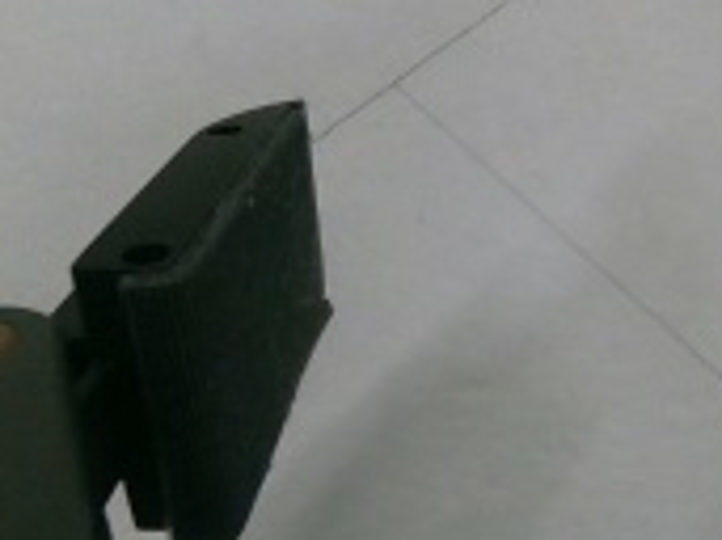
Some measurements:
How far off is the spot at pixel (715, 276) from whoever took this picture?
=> 13.7 cm
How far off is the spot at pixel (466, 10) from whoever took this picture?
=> 16.5 cm
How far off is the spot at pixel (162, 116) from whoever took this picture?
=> 16.0 cm
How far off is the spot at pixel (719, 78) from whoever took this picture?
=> 15.4 cm
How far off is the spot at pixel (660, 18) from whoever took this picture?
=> 16.1 cm
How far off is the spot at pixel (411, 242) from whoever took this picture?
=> 14.5 cm
